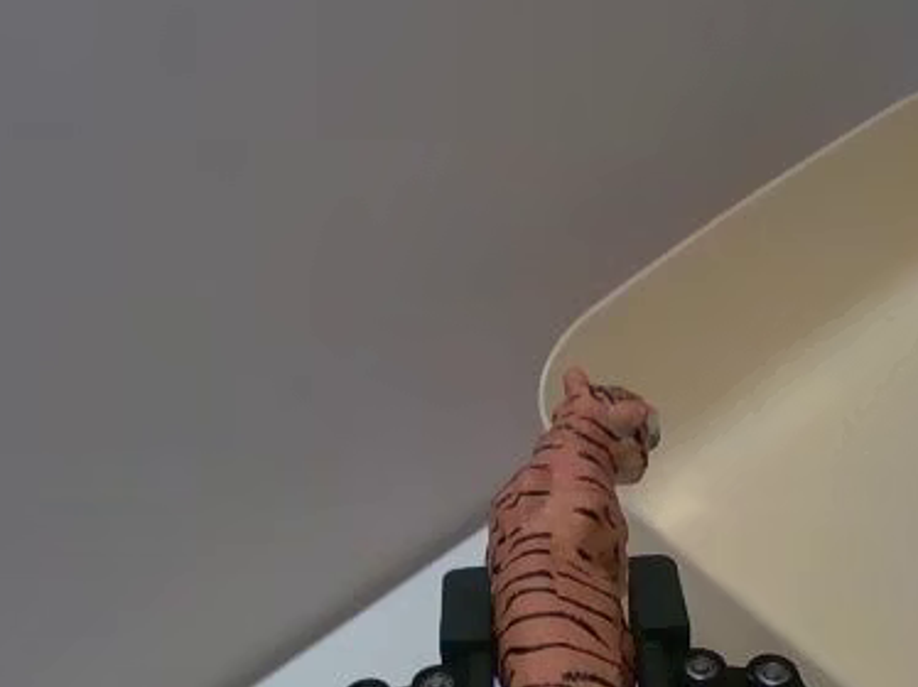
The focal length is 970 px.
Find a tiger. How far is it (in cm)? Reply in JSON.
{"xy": [570, 624], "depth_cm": 15.1}
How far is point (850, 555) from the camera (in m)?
0.307
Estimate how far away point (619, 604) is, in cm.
15.8
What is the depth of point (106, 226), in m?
0.250
